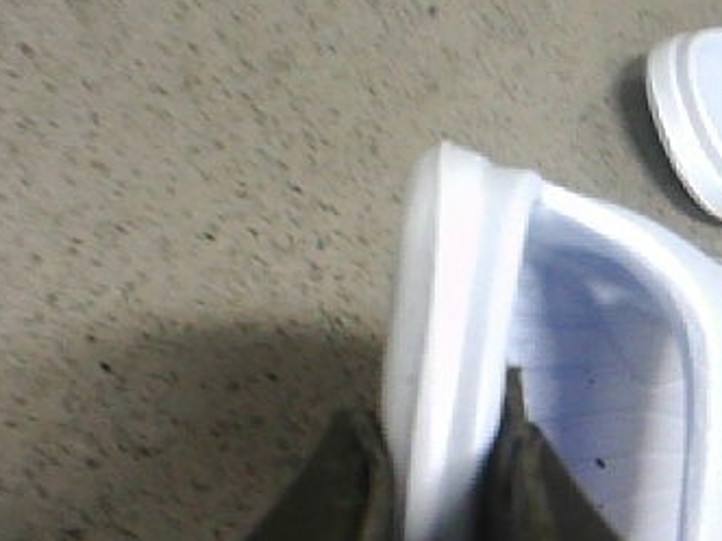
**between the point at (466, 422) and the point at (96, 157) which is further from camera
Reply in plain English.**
The point at (96, 157), I'd say.

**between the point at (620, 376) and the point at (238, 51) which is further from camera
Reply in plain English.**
The point at (238, 51), I'd say.

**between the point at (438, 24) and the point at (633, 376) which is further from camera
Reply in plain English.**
The point at (438, 24), I'd say.

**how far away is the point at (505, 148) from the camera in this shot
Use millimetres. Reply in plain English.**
Depth: 354 mm.

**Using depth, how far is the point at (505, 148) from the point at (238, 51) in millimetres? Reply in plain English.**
About 98 mm apart.

